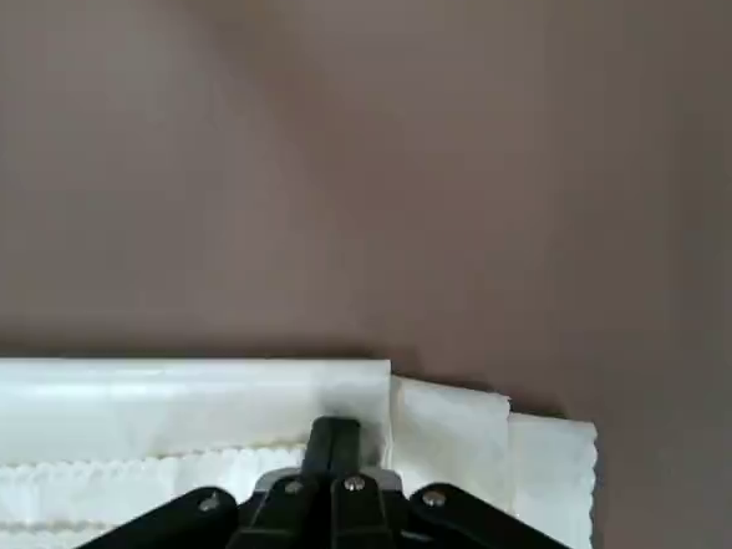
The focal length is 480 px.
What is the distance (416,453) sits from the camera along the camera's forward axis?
0.495 feet

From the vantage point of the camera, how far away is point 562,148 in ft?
0.529

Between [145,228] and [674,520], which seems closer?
[674,520]

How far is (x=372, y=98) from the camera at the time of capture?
17.2 cm

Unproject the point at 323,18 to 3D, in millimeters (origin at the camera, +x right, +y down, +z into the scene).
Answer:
(-16, -96, 179)

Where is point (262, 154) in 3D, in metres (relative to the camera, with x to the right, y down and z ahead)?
(-0.038, -0.043, 0.174)

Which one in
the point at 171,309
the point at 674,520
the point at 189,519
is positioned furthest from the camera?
the point at 171,309

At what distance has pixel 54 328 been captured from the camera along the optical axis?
0.174m

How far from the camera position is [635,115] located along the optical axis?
0.159 meters

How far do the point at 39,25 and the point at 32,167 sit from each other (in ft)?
0.196

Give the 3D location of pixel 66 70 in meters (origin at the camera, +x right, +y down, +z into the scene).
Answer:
(-0.118, -0.081, 0.188)

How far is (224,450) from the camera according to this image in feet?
0.516

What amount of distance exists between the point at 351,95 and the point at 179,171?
0.226 ft

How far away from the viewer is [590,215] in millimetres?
157

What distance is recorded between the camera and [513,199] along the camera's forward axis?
0.528ft

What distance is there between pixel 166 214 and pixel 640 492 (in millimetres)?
181

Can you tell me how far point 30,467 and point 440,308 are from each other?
0.487ft

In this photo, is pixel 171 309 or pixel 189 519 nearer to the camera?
pixel 189 519

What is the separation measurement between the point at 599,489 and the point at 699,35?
15.2cm

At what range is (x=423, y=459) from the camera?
150 millimetres

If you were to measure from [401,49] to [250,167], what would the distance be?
0.069 m

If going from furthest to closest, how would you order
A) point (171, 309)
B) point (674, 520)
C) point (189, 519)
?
point (171, 309)
point (674, 520)
point (189, 519)

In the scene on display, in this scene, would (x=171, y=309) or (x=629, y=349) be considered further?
(x=171, y=309)
